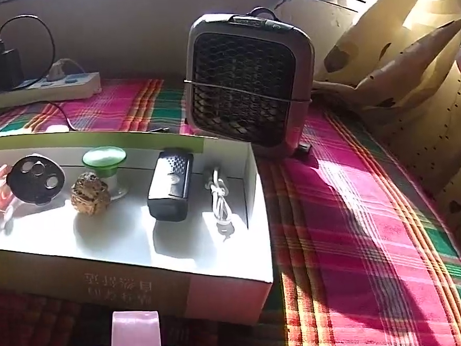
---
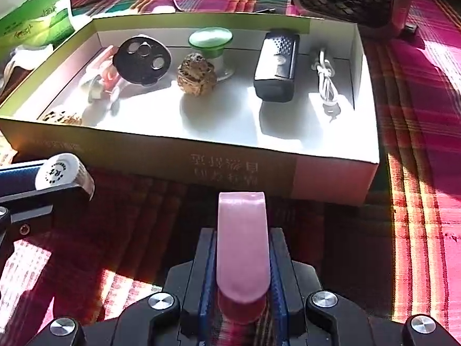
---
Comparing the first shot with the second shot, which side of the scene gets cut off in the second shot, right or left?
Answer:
right
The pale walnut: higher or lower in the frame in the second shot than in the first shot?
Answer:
higher
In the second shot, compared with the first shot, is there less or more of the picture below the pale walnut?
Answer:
more
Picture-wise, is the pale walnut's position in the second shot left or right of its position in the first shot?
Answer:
right
